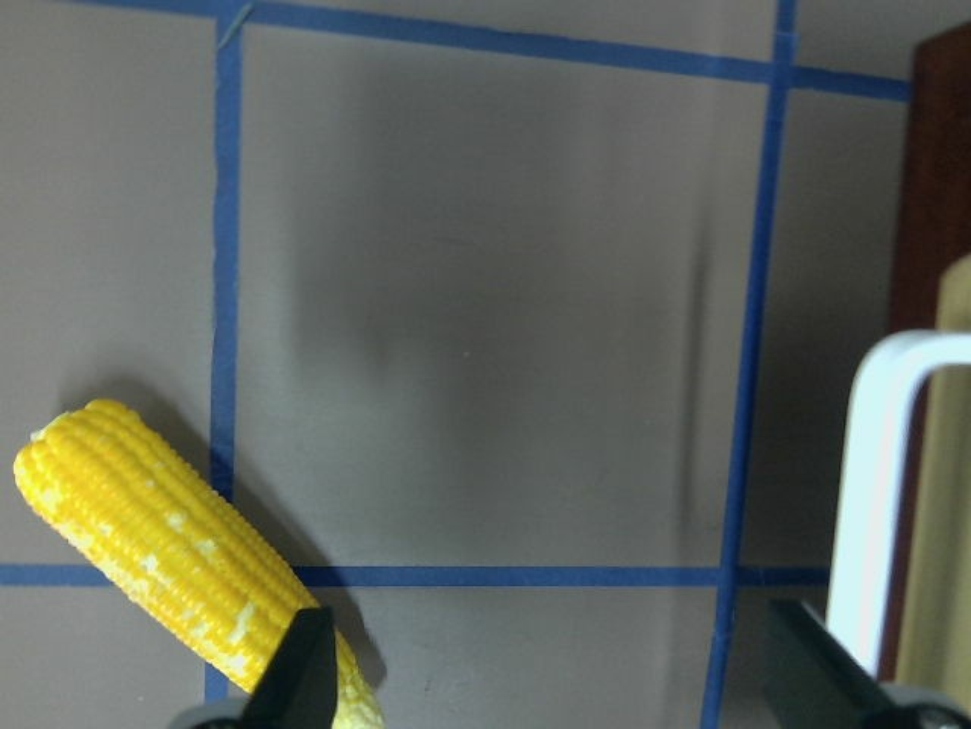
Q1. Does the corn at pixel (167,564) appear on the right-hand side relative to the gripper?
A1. no

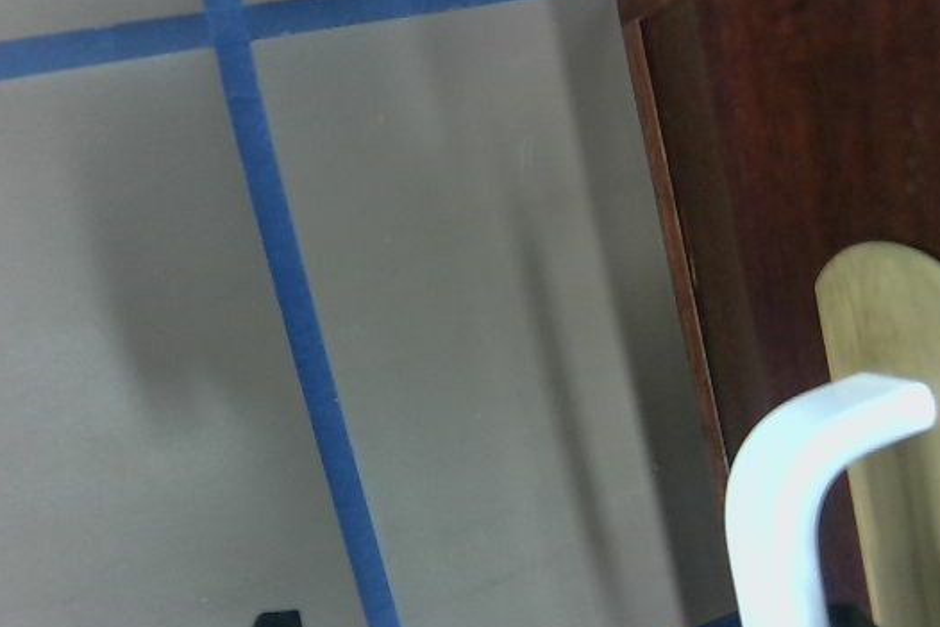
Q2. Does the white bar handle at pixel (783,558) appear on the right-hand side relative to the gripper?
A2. yes

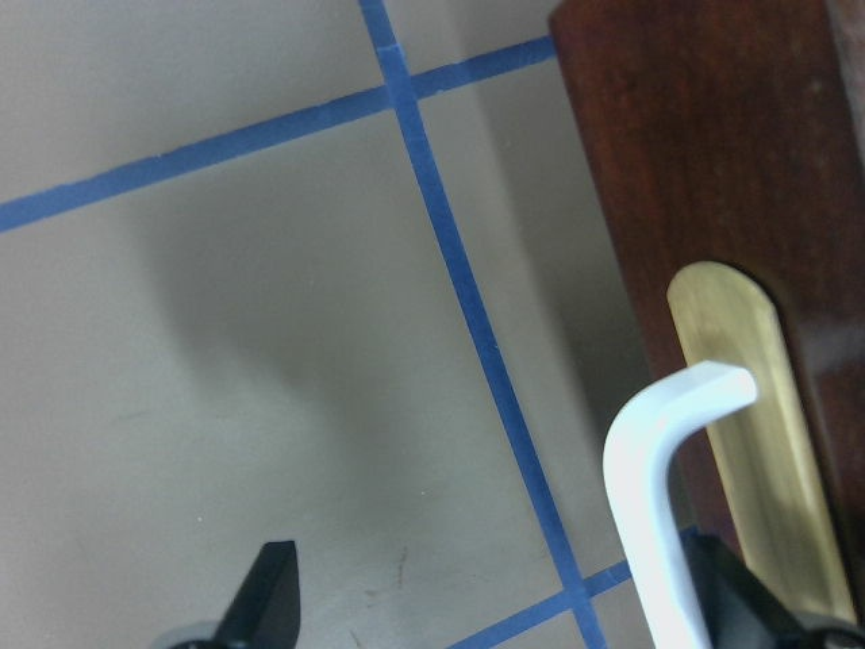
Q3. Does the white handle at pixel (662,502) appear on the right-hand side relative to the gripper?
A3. yes

